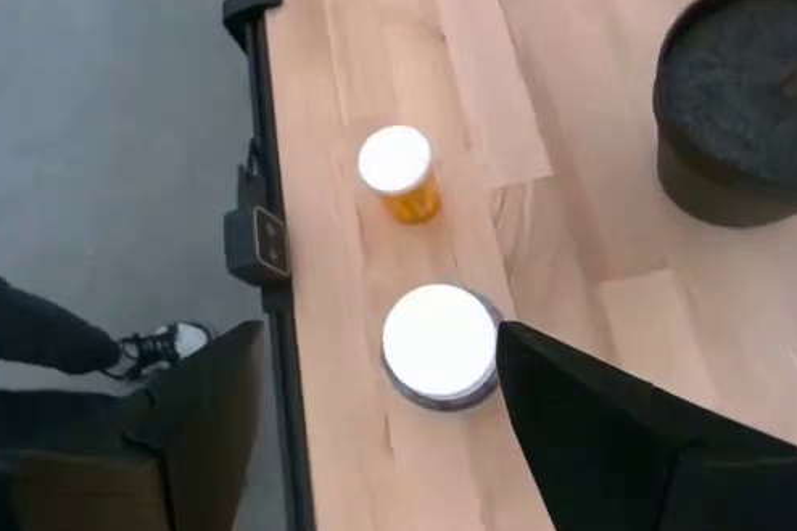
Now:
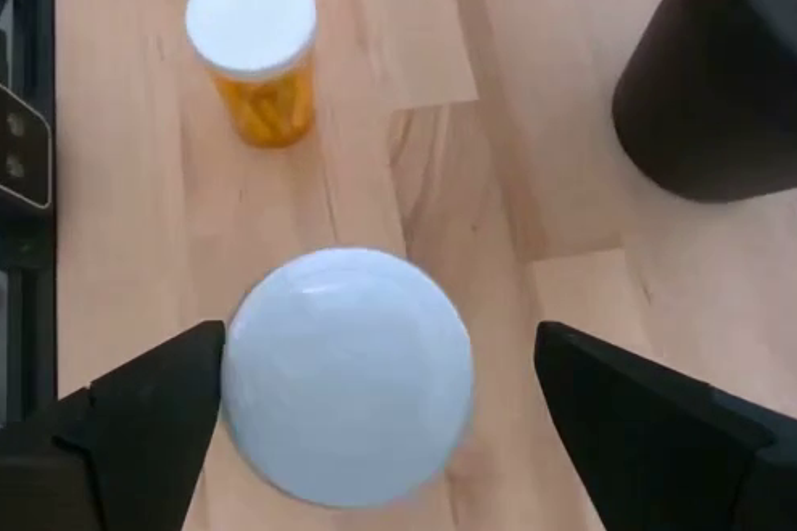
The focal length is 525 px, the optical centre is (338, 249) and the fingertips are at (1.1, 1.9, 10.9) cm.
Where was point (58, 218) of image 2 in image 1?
[293, 278]
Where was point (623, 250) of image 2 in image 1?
[670, 269]
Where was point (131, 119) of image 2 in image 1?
[327, 215]
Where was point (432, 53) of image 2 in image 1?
[517, 146]
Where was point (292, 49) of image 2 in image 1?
[418, 175]
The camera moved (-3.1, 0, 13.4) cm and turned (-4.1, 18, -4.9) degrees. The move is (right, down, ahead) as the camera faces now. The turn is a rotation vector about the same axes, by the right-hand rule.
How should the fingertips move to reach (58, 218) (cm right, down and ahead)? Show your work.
In image 1: (293, 278)
Lens distortion: small
Without the rotation = (293, 278) rotated by (4.1, -18, 4.9) degrees = (116, 229)
Disparity in x = 116 - 58 = 58 px
Pixels from centre = 116 - 338 = -222 px
Depth = (focal length · move right - pixels from centre · move ahead) / disparity = (525 · (-3.1) - (-222) · 13.4) / 58 = (-1627.5 - (-2974.8)) / 58 = 1347.3 / 58 = 23.2 cm
Right of the camera = (x - centre x) · depth / focal length = (58 - 338) · 23.2 / 525 = -12.4 cm
Down from the camera = (y - centre y) · depth / focal length = (218 - 249) · 23.2 / 525 = -1.4 cm
From the fingertips = (right, down, depth) - fingertips = (-12.4, -1.4, 23.2) - (1.1, 1.9, 10.9) = (-13.5, -3.3, 12.3) cm
Would the fingertips close on that exact spot? no
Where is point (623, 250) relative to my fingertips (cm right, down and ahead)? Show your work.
In image 1: (670, 269)
Lens distortion: small
Without the rotation = (670, 269) rotated by (4.1, -18, 4.9) degrees = (471, 249)
Disparity in x = 471 - 623 = -152 px
Pixels from centre = 471 - 338 = 133 px
Depth = (focal length · move right - pixels from centre · move ahead) / disparity = (525 · (-3.1) - 133 · 13.4) / (-152) = (-1627.5 - 1782.2) / (-152) = -3409.7 / (-152) = 22.4 cm
Right of the camera = (x - centre x) · depth / focal length = (623 - 338) · 22.4 / 525 = 12.2 cm
Down from the camera = (y - centre y) · depth / focal length = (250 - 249) · 22.4 / 525 = 0.0 cm
From the fingertips = (right, down, depth) - fingertips = (12.2, 0.0, 22.4) - (1.1, 1.9, 10.9) = (11.1, -1.9, 11.5) cm
Would the fingertips close on that exact spot? no
